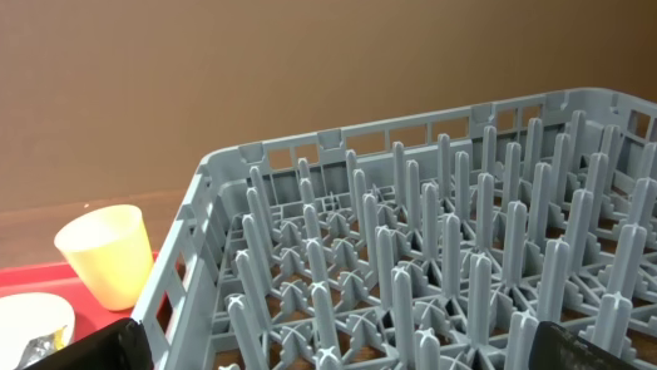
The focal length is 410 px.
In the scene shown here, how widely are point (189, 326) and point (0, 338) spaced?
0.23 m

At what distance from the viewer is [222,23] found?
55.4 centimetres

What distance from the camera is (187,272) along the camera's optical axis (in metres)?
0.33

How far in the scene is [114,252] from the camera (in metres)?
0.36

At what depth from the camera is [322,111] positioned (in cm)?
60.9

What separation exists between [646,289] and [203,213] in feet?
1.28

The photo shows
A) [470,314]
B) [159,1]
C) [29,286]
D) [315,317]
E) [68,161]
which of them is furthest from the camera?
[68,161]

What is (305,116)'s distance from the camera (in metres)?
0.61

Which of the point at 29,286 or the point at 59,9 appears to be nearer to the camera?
the point at 29,286

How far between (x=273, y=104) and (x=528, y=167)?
355 mm

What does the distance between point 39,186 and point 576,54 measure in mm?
844

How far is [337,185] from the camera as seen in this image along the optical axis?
0.50m

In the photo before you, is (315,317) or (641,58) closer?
(315,317)

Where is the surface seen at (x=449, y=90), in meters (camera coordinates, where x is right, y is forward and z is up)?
(0.179, 0.600, 0.139)

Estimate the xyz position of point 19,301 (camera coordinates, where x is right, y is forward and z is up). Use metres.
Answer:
(-0.306, 0.403, -0.116)

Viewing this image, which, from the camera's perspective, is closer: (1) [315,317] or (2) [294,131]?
(1) [315,317]

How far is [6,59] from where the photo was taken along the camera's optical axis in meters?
0.57

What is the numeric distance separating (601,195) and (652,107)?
105mm

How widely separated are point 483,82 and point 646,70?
0.25 metres

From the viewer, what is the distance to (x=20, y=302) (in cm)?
40.3

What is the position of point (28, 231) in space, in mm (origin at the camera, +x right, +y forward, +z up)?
(-438, 596, -68)

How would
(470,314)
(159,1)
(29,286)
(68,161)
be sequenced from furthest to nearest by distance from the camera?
(68,161) > (159,1) > (29,286) > (470,314)

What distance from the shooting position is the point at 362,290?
34.9 cm
